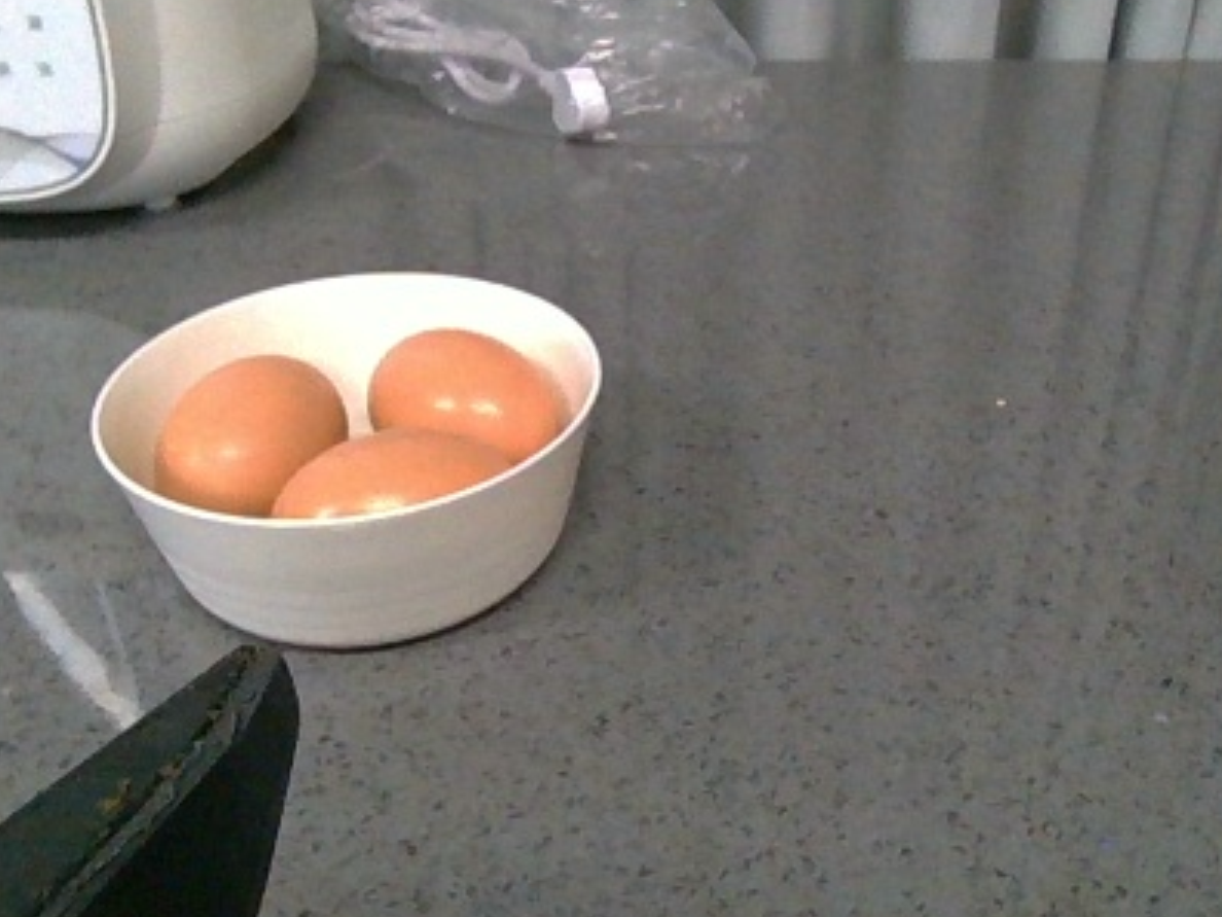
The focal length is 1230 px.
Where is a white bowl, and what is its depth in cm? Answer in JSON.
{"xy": [384, 578], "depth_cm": 25.7}
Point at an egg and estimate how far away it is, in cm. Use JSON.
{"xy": [260, 412], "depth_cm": 28.9}
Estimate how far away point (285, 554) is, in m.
0.25
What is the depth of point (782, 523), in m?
0.32
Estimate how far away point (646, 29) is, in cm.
58.8
